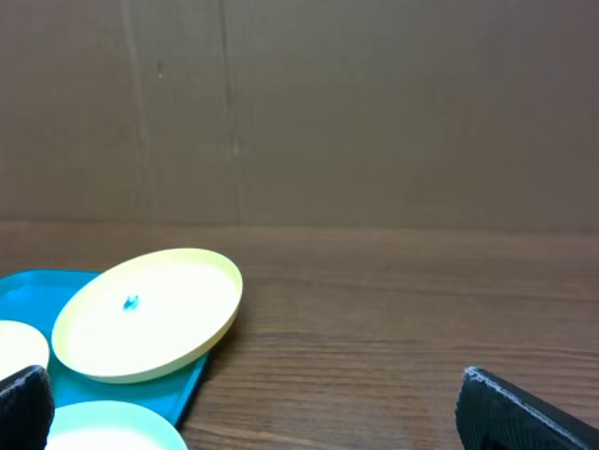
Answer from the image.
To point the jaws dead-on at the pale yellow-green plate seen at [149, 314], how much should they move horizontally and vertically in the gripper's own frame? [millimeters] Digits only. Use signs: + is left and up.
(106, -182)
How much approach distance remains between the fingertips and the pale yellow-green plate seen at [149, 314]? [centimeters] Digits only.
28.6
